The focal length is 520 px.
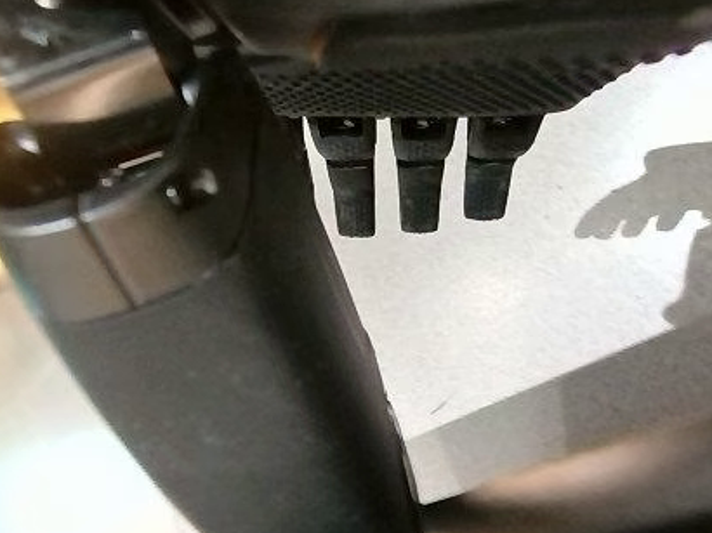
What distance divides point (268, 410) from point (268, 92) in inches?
1.59

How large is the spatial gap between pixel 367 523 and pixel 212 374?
0.132ft

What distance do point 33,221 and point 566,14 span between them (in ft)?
0.228

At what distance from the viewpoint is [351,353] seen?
70 millimetres

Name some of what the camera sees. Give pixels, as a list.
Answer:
- pale floor (660,327)

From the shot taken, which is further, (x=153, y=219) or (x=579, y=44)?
(x=579, y=44)

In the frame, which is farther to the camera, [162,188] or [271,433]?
[271,433]

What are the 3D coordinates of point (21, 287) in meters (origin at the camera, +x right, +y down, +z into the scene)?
(-0.048, 0.003, 0.079)

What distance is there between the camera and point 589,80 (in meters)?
0.083

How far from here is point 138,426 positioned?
87 mm

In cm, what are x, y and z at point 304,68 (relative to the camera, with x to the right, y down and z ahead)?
(-0.6, -2.2, 6.4)

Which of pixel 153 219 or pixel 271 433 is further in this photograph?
pixel 271 433

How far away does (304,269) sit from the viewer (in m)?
0.061

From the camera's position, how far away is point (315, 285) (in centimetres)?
6.2

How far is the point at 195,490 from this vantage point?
0.299ft

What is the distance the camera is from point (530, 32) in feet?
0.232

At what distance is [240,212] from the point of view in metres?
0.053
